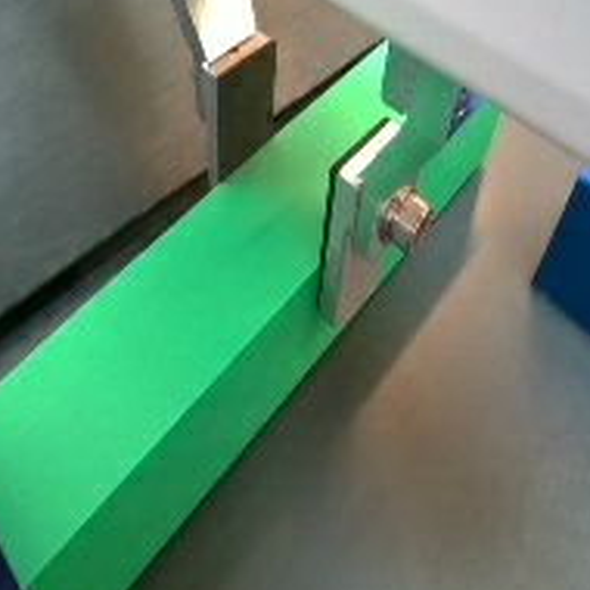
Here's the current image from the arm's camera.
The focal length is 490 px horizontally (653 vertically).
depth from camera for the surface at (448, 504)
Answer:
13.9 cm
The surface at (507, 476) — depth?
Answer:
14.4 cm
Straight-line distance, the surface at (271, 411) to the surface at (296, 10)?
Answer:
14.3 cm
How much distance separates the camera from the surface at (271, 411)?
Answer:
14.9 cm
